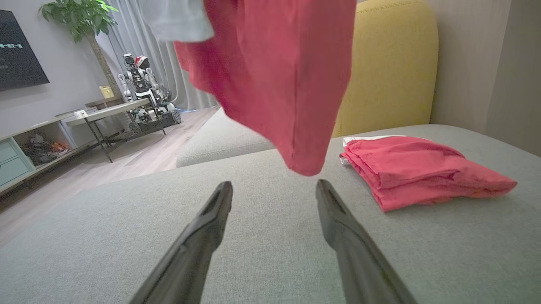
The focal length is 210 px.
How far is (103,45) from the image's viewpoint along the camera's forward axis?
10.399 ft

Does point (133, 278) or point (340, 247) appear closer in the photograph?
point (340, 247)

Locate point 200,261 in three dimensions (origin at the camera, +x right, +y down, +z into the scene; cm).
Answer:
(-2.4, 3.2, 7.1)

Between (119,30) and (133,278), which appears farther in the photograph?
(119,30)

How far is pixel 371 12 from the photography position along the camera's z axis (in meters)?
0.536

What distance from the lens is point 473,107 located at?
0.518m

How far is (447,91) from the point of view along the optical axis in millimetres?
585

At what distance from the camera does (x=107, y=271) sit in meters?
0.279

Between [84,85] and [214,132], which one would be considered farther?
[84,85]

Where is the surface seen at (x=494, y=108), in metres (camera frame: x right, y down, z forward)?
(0.538, -0.145, 0.475)

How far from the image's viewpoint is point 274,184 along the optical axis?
0.373m

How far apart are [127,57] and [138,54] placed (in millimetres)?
1257

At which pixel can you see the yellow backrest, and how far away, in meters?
[392, 63], 0.569 meters

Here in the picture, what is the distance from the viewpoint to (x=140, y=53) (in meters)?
3.544

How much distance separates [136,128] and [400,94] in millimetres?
3177

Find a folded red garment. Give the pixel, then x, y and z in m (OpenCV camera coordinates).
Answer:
(418, 173), at (0.190, 0.006, 0.265)

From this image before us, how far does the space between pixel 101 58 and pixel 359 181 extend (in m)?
4.023

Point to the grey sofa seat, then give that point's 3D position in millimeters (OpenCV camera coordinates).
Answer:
(254, 253), at (-21, 106, 258)

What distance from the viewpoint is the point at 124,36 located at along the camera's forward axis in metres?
3.416

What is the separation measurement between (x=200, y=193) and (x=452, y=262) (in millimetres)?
376
